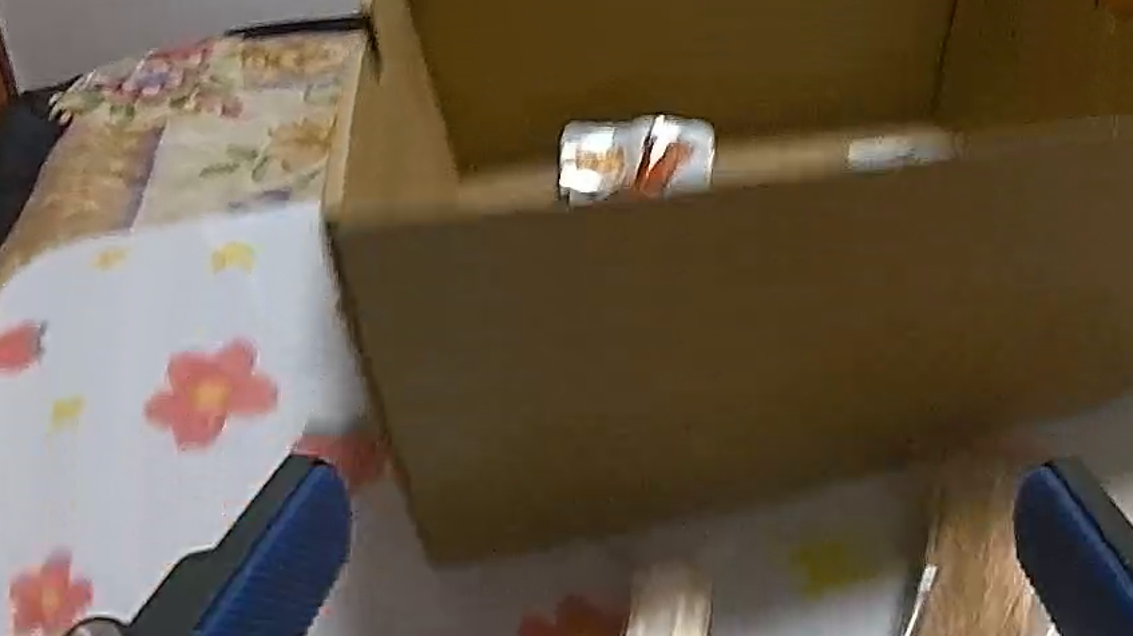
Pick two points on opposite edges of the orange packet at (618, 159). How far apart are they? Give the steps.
Physical size: about 7.0 cm
Edges: (557, 165), (714, 151)
Size in the image = sqrt((714 - 557)^2 + (165 - 151)^2) = 158 px
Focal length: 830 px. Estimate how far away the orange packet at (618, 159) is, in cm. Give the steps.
Distance = focal length * physical size / size in the image = 830 * 7.0 / 158 = 36.8 cm
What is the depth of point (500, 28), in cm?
36.5
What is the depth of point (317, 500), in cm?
9.8
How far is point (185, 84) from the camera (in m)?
1.04
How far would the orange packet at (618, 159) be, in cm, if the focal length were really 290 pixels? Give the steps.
Distance = focal length * physical size / size in the image = 290 * 7.0 / 158 = 12.8 cm
